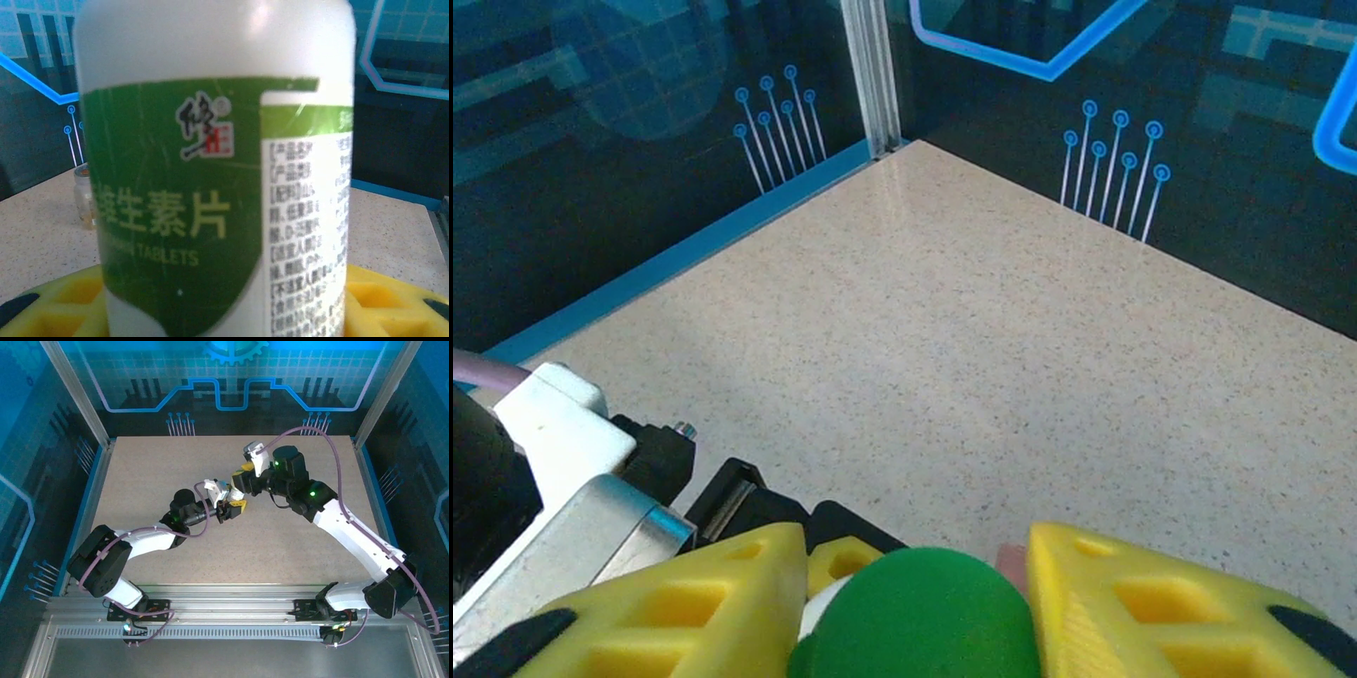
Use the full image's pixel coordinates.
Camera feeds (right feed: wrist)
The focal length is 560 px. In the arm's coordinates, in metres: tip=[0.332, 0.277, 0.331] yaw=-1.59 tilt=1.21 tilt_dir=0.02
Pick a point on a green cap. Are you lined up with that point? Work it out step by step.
Green cap: pixel (913, 615)
Where the gripper would land if lowered vertically: (915, 550)
Error right in the image ≈ 0.000 m
Error up in the image ≈ -0.013 m
Image right, in the arm's axes = (cos(yaw), sin(yaw)) = (cos(-1.59), sin(-1.59)) = (-0.019, -1.000)
Image up, in the arm's axes = (-sin(yaw), cos(yaw)) = (1.000, -0.019)
Move = error right × image right + error up × image up = 0.000 × (-0.019, -1.000) + (-0.013) × (1.000, -0.019) = (-0.013, 0.000) m
Goal = tip + move = (0.332, 0.277) + (-0.013, 0.000) = (0.319, 0.277) m
Distance to move = √((-0.013)² + 0.000²) = 0.013 m
Lined up (within 0.02 m)? 0.013 < 0.02, so yes
